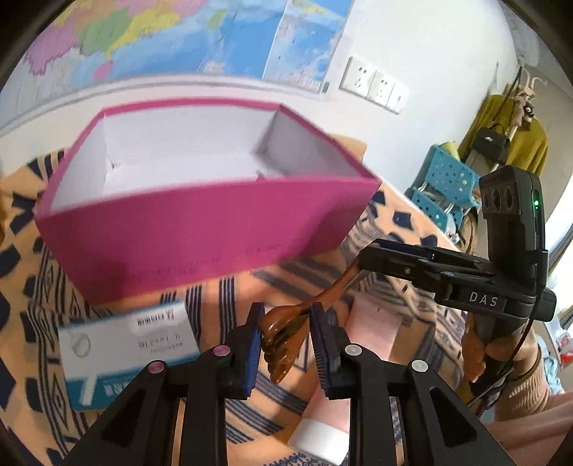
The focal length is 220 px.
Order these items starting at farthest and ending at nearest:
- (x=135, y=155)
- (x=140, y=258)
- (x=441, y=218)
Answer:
(x=441, y=218) > (x=135, y=155) > (x=140, y=258)

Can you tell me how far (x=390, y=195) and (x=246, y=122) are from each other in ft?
1.10

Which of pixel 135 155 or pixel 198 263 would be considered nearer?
pixel 198 263

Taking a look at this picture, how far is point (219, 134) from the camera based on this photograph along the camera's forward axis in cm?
31.2

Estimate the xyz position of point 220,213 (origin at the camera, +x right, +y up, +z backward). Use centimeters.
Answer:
(-4.4, 2.5, -14.0)

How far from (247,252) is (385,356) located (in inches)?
6.06

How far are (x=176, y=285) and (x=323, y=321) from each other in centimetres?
13.9

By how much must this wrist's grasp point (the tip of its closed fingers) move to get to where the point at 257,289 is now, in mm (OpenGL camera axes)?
(-28, -1, -74)

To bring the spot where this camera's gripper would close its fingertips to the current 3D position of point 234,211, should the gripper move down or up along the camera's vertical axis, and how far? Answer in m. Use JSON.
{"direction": "up", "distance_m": 0.061}

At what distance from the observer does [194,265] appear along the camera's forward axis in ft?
0.55

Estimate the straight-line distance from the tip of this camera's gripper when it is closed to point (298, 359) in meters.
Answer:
0.07

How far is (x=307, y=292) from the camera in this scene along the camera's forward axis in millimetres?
216

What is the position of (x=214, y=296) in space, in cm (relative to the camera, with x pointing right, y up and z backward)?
(-6.4, -4.1, -18.5)

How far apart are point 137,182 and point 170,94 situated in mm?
156

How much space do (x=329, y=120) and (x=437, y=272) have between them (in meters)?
0.44

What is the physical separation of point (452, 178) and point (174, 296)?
942mm

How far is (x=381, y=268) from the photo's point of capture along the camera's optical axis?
145 mm

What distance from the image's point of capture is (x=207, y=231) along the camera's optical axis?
147mm

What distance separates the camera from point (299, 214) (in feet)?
0.59

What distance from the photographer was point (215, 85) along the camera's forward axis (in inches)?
10.78

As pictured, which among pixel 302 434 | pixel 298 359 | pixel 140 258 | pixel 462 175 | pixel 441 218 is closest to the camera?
pixel 302 434

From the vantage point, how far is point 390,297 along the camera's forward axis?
0.24 metres

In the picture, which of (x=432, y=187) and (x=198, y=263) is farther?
(x=432, y=187)

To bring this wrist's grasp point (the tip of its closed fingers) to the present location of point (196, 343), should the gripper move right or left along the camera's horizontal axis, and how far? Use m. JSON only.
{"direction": "left", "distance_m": 0.062}

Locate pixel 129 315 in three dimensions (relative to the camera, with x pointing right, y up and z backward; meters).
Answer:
(-0.113, -0.046, -0.124)

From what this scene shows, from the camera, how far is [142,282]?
0.495 ft
